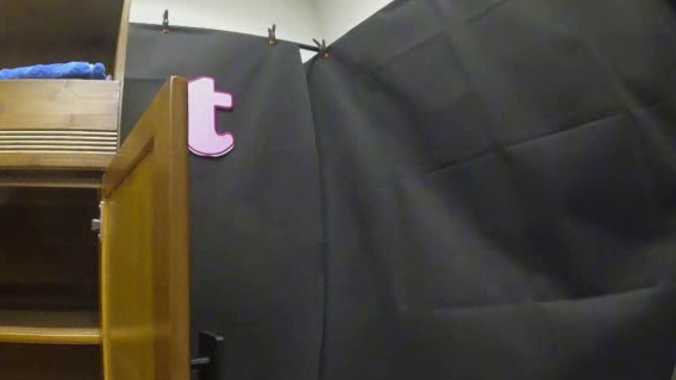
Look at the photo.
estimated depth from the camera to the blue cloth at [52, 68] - 16.7 inches
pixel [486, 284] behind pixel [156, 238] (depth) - 22.9 inches
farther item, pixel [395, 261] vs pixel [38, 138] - Pixel [395, 261]
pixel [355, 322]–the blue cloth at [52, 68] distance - 39.5 inches
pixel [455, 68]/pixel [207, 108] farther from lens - Pixel [207, 108]
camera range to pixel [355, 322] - 40.9 inches
